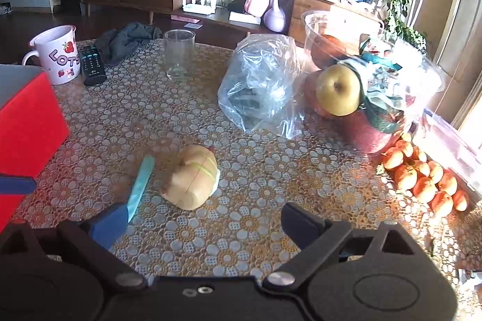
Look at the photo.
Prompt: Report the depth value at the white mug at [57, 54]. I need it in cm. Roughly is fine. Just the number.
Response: 39

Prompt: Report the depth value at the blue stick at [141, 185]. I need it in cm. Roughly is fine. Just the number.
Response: 27

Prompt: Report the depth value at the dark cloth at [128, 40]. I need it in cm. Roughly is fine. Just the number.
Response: 50

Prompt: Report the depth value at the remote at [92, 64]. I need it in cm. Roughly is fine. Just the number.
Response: 45

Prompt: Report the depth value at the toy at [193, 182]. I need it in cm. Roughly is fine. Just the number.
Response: 24

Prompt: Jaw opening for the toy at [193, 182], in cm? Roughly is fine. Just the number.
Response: 5

